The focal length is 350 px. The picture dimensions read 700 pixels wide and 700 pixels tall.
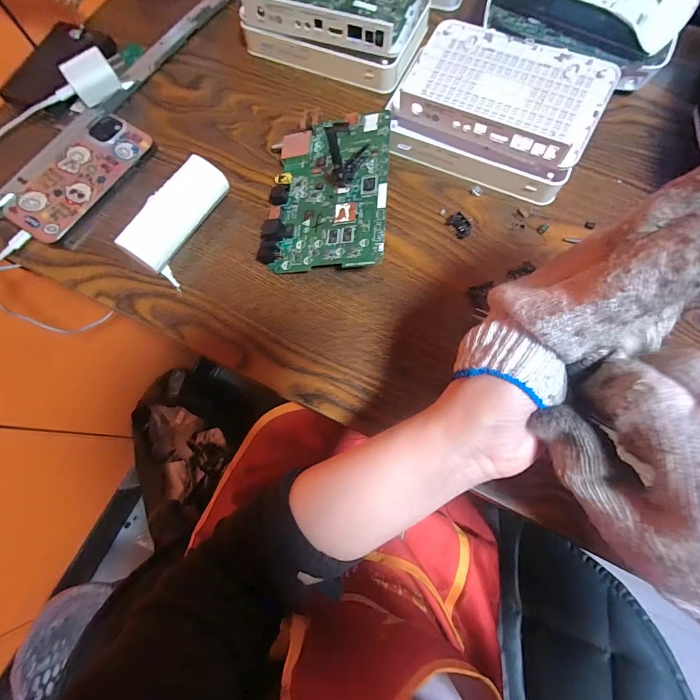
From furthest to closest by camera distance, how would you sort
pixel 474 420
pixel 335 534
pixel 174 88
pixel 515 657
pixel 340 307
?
pixel 515 657 → pixel 174 88 → pixel 340 307 → pixel 335 534 → pixel 474 420

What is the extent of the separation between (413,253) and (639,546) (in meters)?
0.252

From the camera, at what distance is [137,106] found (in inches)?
14.54

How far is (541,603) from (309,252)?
543 mm

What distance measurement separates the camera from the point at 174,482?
73.2 cm

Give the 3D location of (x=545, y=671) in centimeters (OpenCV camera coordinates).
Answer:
(24.7, 40.7, 44.5)

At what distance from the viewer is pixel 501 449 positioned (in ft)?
0.563

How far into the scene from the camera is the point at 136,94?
1.218ft

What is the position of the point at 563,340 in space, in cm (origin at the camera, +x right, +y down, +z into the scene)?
(9.0, -0.4, 14.8)

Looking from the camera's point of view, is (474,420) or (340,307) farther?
(340,307)

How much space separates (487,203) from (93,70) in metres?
0.398

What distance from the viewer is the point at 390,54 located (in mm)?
350

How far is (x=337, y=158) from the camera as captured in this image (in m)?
0.290

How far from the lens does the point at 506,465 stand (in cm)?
17.6

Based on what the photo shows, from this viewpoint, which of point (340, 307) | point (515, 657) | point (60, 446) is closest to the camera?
point (340, 307)

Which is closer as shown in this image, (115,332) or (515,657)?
(515,657)

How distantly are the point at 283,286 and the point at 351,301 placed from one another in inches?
2.46

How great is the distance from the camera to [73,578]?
0.859m

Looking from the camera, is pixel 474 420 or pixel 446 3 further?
pixel 446 3

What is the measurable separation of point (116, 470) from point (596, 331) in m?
1.054

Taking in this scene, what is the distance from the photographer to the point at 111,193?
0.333 metres

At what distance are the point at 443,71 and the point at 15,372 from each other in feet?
2.357

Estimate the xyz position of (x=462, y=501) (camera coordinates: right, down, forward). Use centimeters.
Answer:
(13.9, 18.7, 43.4)
